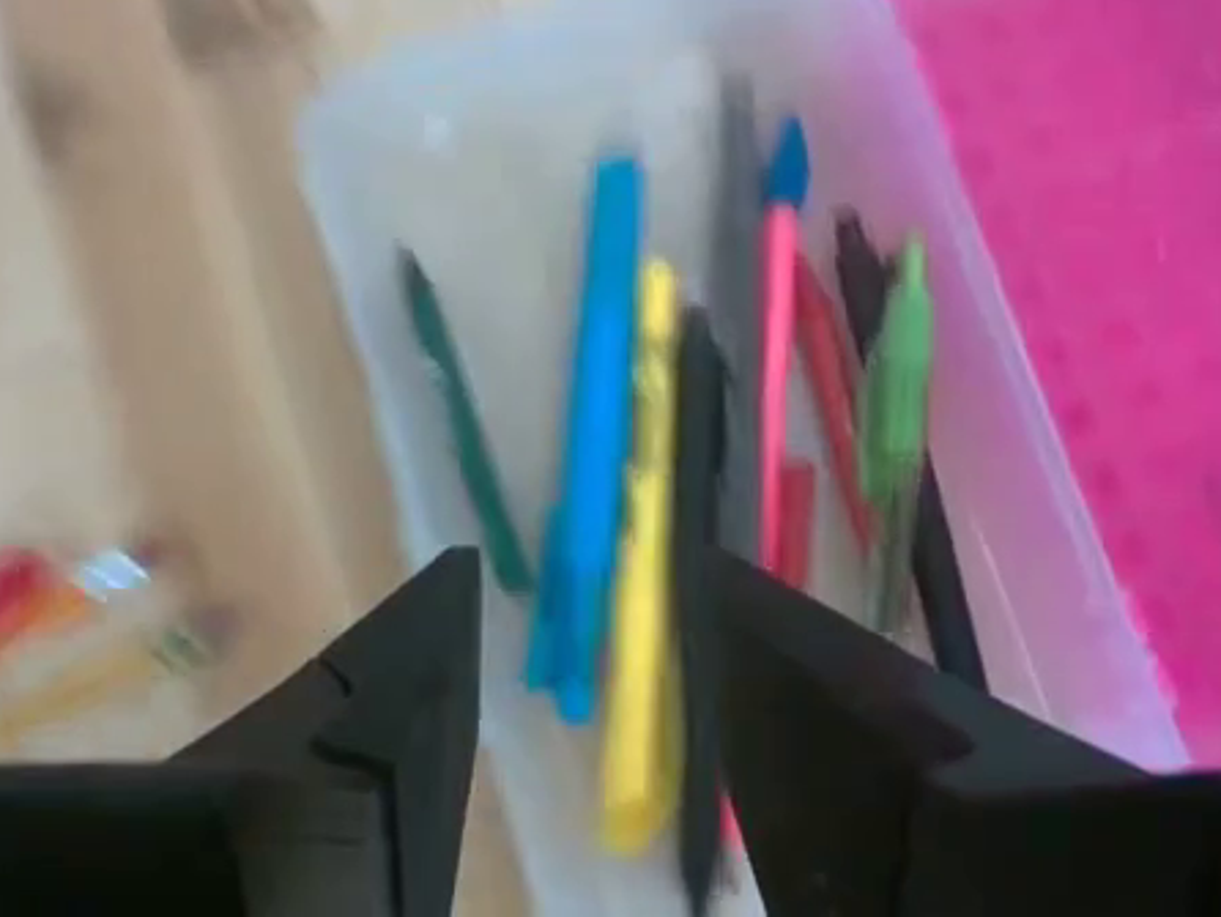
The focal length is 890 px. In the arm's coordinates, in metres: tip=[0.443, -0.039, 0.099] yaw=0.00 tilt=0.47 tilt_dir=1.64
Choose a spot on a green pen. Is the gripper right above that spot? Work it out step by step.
Green pen: at (505, 546)
Spot straight below the gripper: (562, 555)
Error right in the image ≈ -0.014 m
Error up in the image ≈ 0.002 m
Image right, in the arm's axes = (cos(yaw), sin(yaw)) = (cos(0.00), sin(0.00)) = (1.000, 0.000)
Image up, in the arm's axes = (-sin(yaw), cos(yaw)) = (0.000, 1.000)
Move = error right × image right + error up × image up = -0.014 × (1.000, 0.000) + 0.002 × (0.000, 1.000) = (-0.014, 0.002) m
New position = tip + move = (0.443, -0.039) + (-0.014, 0.002) = (0.429, -0.037) m
Distance to move = √((-0.014)² + 0.002²) = 0.014 m
Lined up (within 0.02 m)? 0.014 < 0.02, so yes
